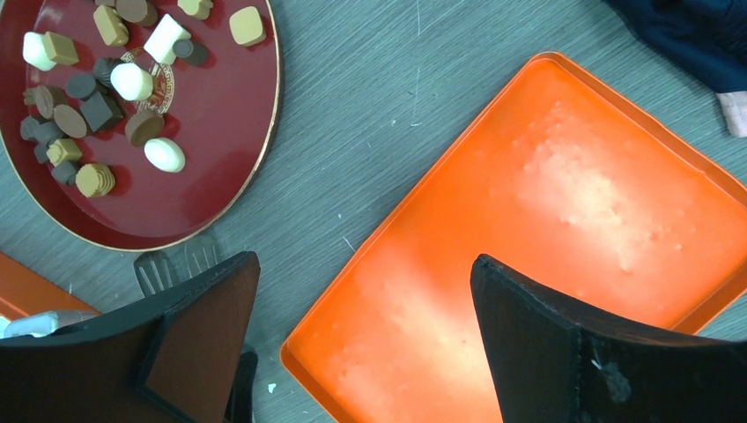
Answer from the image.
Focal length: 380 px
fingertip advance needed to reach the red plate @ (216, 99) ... 210 millimetres
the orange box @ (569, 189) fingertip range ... 197 millimetres
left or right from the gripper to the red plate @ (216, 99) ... left
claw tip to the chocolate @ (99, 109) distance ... 326 millimetres
